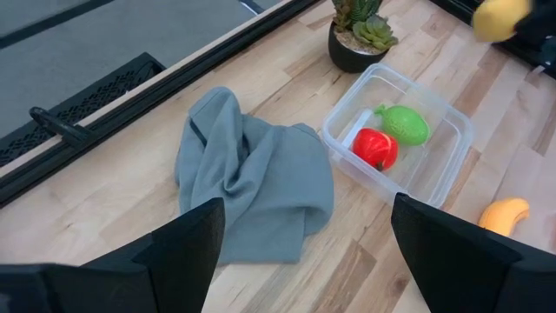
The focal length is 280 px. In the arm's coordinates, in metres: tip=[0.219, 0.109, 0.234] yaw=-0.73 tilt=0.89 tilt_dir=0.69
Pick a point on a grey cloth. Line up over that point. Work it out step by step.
Grey cloth: at (255, 163)
Spot straight below the gripper: (250, 282)
Offset right in the picture ≈ -0.007 m
Offset up in the picture ≈ 0.109 m
Picture right, in the arm's axes = (cos(yaw), sin(yaw)) = (cos(-0.73), sin(-0.73)) = (0.745, -0.667)
Picture up, in the arm's axes = (-sin(yaw), cos(yaw)) = (0.667, 0.745)
Move = offset right * picture right + offset up * picture up = -0.007 * (0.745, -0.667) + 0.109 * (0.667, 0.745) = (0.067, 0.086) m
Goal = tip + move = (0.219, 0.109) + (0.067, 0.086) = (0.286, 0.195) m
Length of the move = sqrt(0.067^2 + 0.086^2) = 0.109 m
Already lined up (within 0.02 m)? 0.109 >= 0.02, so no
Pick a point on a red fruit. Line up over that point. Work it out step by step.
Red fruit: at (375, 144)
Spot straight below the gripper: (250, 282)
Offset right in the picture ≈ 0.145 m
Offset up in the picture ≈ 0.158 m
Picture right, in the arm's axes = (cos(yaw), sin(yaw)) = (cos(-0.73), sin(-0.73)) = (0.745, -0.667)
Picture up, in the arm's axes = (-sin(yaw), cos(yaw)) = (0.667, 0.745)
Move = offset right * picture right + offset up * picture up = 0.145 * (0.745, -0.667) + 0.158 * (0.667, 0.745) = (0.213, 0.021) m
Goal = tip + move = (0.219, 0.109) + (0.213, 0.021) = (0.432, 0.130) m
Length of the move = sqrt(0.213^2 + 0.021^2) = 0.214 m
Already lined up (within 0.02 m)? 0.214 >= 0.02, so no
